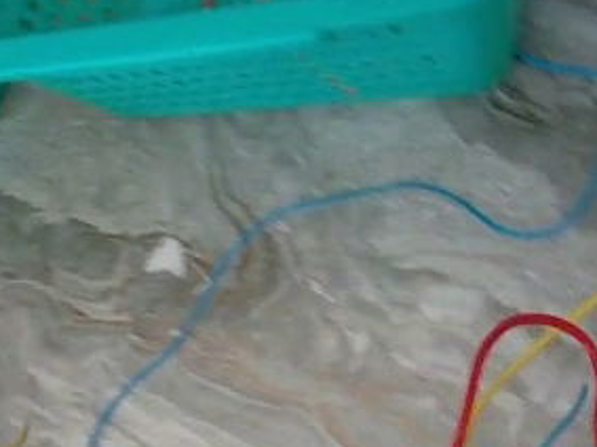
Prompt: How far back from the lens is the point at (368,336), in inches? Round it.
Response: Depth: 12 in.

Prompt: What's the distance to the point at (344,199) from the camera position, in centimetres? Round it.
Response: About 34 cm.

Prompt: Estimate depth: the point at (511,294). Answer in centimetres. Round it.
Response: I'd say 29 cm.

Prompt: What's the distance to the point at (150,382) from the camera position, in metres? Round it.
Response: 0.35 m from the camera.

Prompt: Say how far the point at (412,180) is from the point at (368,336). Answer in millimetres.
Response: 66 mm

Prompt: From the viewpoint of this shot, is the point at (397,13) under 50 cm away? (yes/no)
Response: Yes.

